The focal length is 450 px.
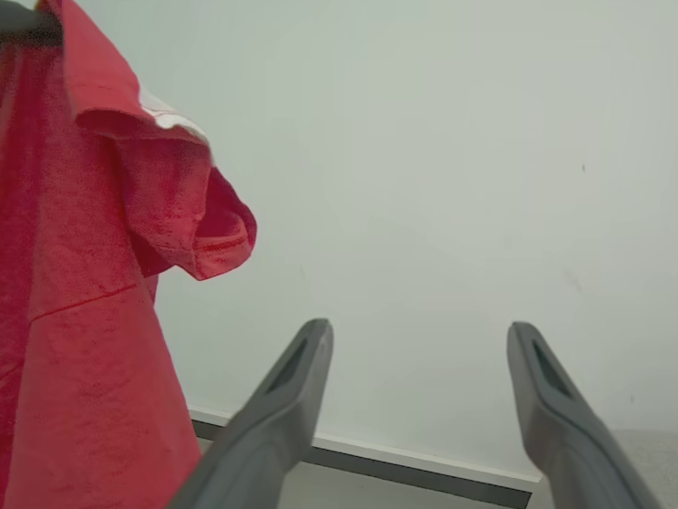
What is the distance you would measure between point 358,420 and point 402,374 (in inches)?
5.14

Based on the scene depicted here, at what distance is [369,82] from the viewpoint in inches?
26.29

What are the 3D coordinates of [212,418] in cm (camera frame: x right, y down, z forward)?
(-24.4, 31.7, 88.9)

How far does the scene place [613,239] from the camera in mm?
582

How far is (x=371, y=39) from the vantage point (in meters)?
0.655

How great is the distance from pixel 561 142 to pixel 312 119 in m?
0.365

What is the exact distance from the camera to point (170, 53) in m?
0.768

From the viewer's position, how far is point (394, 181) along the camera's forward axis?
683mm

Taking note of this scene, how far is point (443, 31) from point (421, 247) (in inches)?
11.71

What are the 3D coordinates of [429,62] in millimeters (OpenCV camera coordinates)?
(125, -264, 632)

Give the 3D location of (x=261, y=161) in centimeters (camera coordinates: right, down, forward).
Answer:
(-11.7, -14.4, 75.3)

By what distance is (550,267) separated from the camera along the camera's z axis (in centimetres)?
62.1

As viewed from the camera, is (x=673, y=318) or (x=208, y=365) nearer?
(x=673, y=318)

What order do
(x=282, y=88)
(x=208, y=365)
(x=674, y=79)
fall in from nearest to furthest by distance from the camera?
1. (x=674, y=79)
2. (x=282, y=88)
3. (x=208, y=365)

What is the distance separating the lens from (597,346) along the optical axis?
61.6cm

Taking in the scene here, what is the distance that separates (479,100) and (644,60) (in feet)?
0.708

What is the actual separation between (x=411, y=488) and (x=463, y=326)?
338mm

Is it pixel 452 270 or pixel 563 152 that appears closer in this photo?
pixel 563 152

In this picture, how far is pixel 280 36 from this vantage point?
0.700m

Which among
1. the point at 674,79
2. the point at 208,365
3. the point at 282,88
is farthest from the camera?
the point at 208,365

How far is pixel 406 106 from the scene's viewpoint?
0.655 metres

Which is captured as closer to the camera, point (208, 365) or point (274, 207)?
point (274, 207)

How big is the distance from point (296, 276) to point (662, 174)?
57.4 cm
